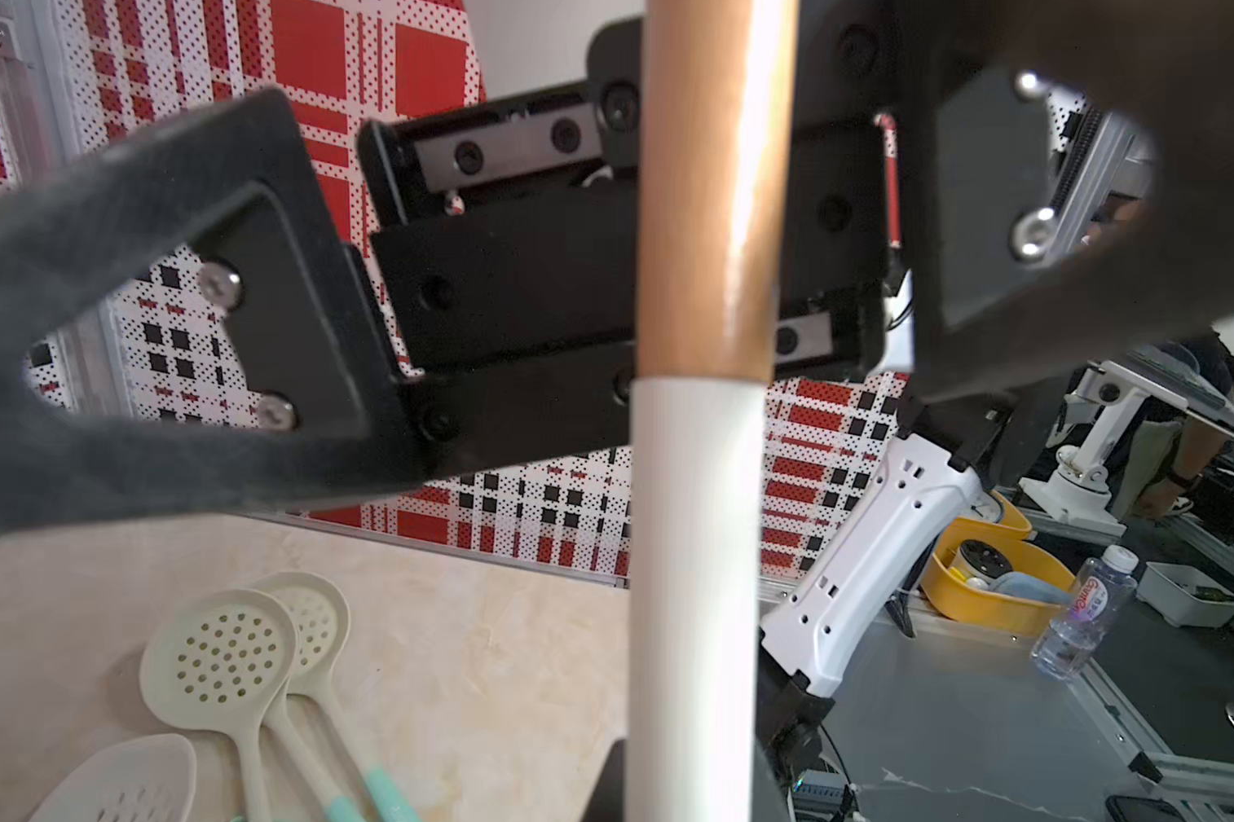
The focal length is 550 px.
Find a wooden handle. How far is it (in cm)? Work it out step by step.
Position in the image: (721, 20)
Edge pixels: (640, 169), (785, 177)
Size in the image = sqrt((785 - 640)**2 + (177 - 169)**2) = 145 px
Real size ~ 1.6 cm
Distance = focal length * real size / size in the image = 550 * 1.6 / 145 = 6.1 cm
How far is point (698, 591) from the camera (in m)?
0.062
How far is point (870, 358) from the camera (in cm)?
12.0
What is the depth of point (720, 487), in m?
0.062
